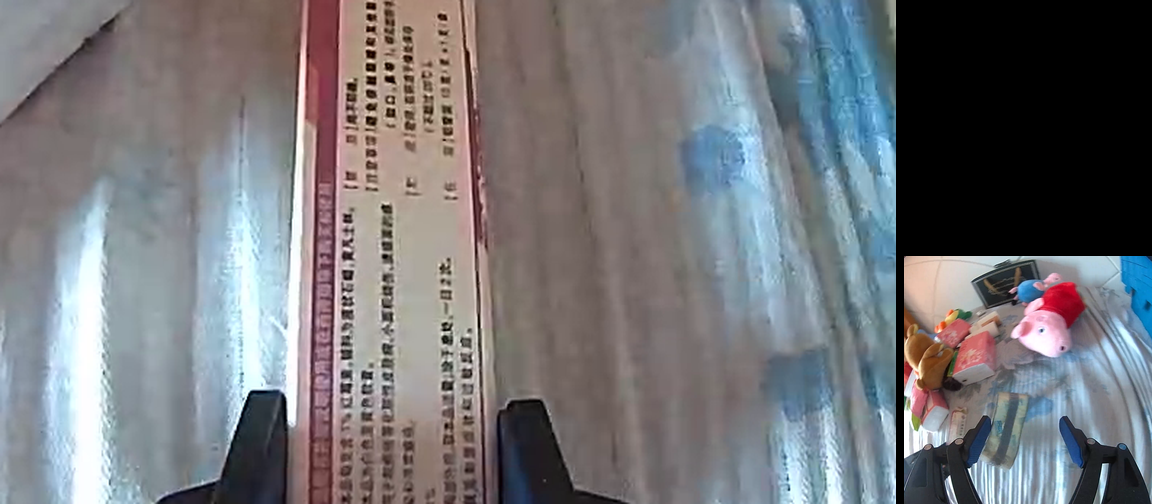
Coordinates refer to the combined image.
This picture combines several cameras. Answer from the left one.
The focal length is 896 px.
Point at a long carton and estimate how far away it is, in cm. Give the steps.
Location: (394, 260)
Opposite edges: (298, 272), (484, 272)
Size in the image = 484 - 298 = 186 px
Real size ≈ 2.5 cm
Depth = focal length · real size / size in the image = 896 · 2.5 / 186 = 12.0 cm
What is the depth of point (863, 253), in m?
0.147
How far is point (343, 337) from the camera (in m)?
0.111
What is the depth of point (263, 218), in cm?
13.4
